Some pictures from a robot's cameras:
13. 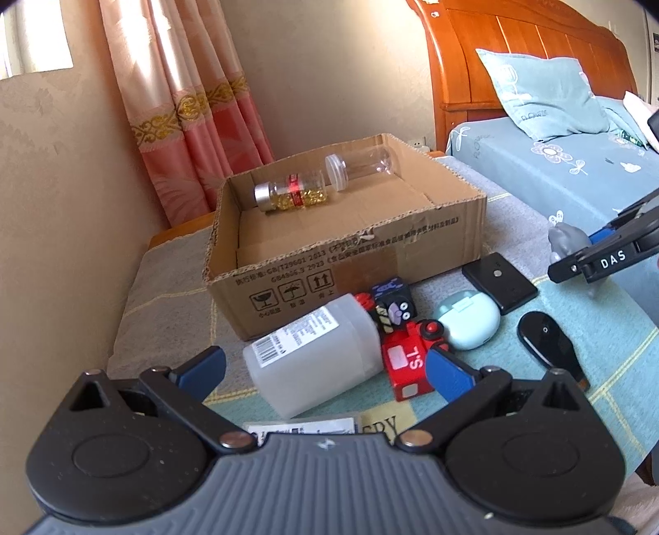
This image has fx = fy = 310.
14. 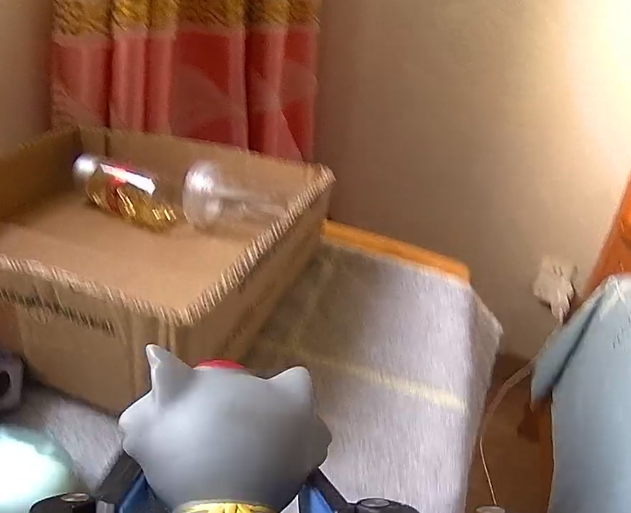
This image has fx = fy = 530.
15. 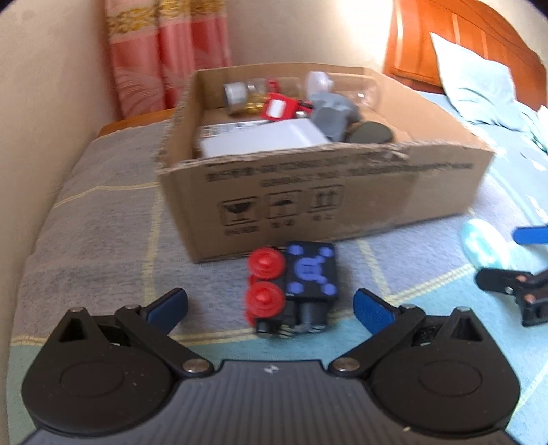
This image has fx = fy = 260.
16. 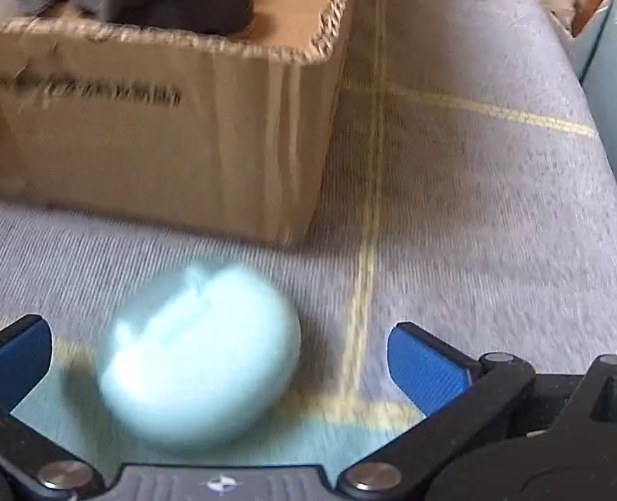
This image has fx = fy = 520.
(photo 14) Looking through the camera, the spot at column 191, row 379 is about 11.3 centimeters away.
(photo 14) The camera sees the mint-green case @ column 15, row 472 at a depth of 18.5 centimeters.
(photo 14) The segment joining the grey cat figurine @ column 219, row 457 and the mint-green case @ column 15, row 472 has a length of 14.5 centimeters.
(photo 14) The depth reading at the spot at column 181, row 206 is 45.3 centimeters.
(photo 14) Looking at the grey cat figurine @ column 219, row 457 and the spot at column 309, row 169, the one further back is the spot at column 309, row 169.
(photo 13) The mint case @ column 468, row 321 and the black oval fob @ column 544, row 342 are 6.9 centimeters apart.
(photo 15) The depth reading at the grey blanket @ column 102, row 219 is 18.7 centimeters.
